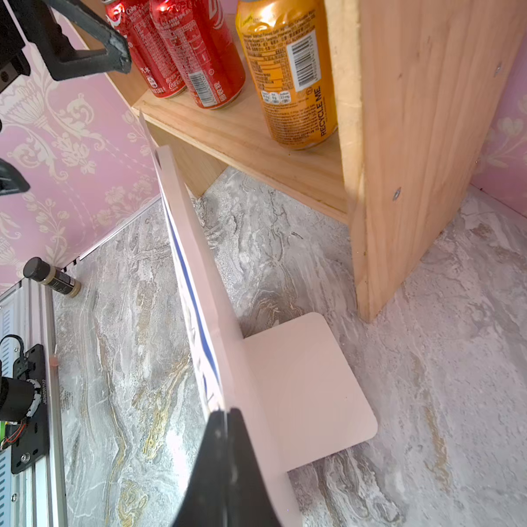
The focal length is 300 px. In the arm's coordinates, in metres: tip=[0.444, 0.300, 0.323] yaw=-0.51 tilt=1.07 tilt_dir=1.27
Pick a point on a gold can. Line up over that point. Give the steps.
Gold can: pixel (280, 28)
Where the gripper would land: (318, 452)
Gap right in the image: about 0.041 m, after correcting for the viewing angle (in raw pixels, the point is left of the landing spot)
Gap up in the image: about 0.201 m
Image right, in the arm's axes = (cos(yaw), sin(yaw)) = (cos(-0.51), sin(-0.51)) = (0.873, -0.488)
Image up, in the arm's axes = (-sin(yaw), cos(yaw)) = (0.488, 0.873)
Move = gap right * image right + gap up * image up = 0.041 * (0.873, -0.488) + 0.201 * (0.488, 0.873) = (0.134, 0.155) m
Goal = tip + move = (0.444, 0.300) + (0.134, 0.155) = (0.578, 0.455) m
Distance to move = sqrt(0.134^2 + 0.155^2) = 0.205 m
Already lined up (within 0.02 m)? 0.205 >= 0.02, so no
